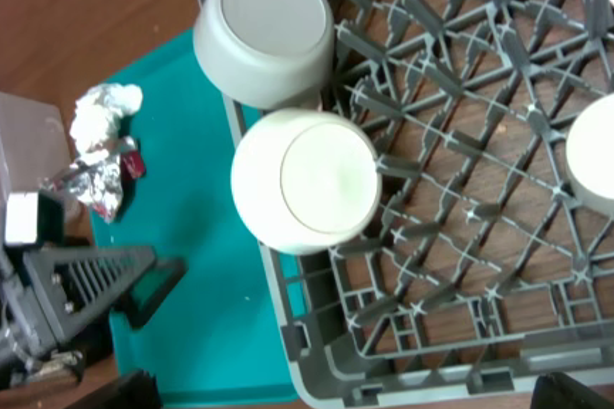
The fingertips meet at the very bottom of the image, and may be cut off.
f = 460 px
The approach depth from the fingertips to the small white cup near 306,178 is about 24.1 cm.
The off-center distance of the small white cup near 306,178 from the gripper centerline is 2.9 cm to the left.
